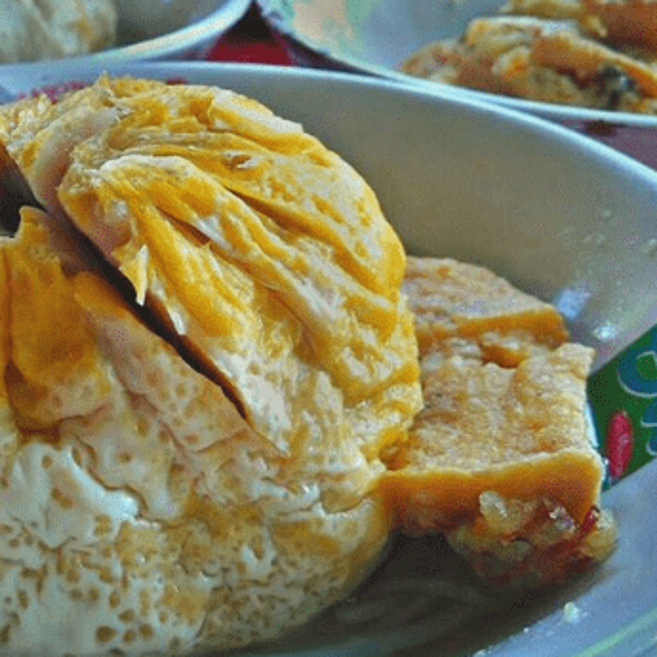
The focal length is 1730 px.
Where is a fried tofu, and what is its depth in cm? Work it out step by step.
Pixel: (499, 429)
Edges: (457, 261), (534, 581)
Size in pixels = √((534 − 457)² + (581 − 261)²) = 329 px
Physical size ≈ 5.0 cm
Depth = focal length × physical size / size in pixels = 1730 × 5.0 / 329 = 26.3 cm
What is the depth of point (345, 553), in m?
0.254
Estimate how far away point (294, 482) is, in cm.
24.9
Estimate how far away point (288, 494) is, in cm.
24.8
